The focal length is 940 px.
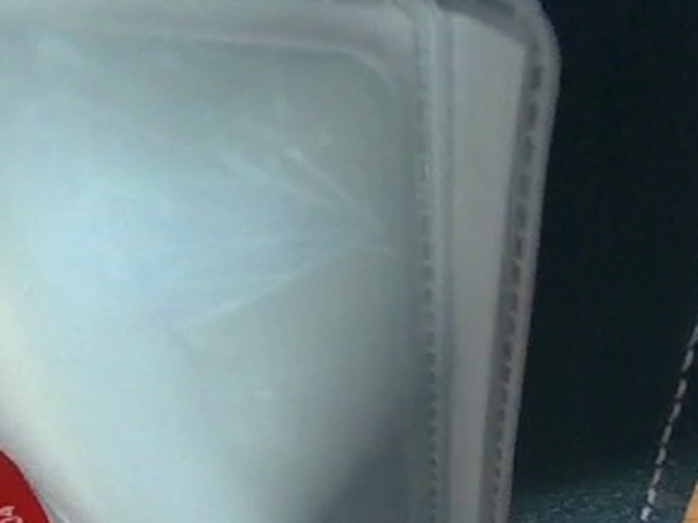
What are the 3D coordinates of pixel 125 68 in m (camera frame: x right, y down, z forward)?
(-0.014, -0.012, 0.061)

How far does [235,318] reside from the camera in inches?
2.89

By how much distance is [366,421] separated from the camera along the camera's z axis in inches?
3.08

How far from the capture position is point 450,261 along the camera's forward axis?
0.216 feet

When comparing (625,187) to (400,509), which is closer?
(625,187)

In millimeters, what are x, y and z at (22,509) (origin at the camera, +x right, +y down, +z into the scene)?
(-39, 30, 108)

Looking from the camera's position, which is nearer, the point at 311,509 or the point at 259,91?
the point at 259,91

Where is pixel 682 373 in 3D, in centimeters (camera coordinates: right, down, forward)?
(2.4, 0.8, 6.9)

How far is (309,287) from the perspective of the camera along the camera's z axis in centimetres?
6.9

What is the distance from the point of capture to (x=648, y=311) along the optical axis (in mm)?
65

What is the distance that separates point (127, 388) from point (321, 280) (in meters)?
0.026

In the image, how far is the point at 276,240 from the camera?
67mm

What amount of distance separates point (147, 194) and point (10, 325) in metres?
0.024

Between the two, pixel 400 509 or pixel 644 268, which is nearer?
pixel 644 268

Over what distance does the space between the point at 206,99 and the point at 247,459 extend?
0.038m

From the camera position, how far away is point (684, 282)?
6.3 cm

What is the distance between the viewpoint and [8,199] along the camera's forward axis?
7.1 centimetres

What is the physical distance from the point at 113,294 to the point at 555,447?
0.038m

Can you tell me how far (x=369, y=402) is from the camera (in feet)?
0.251
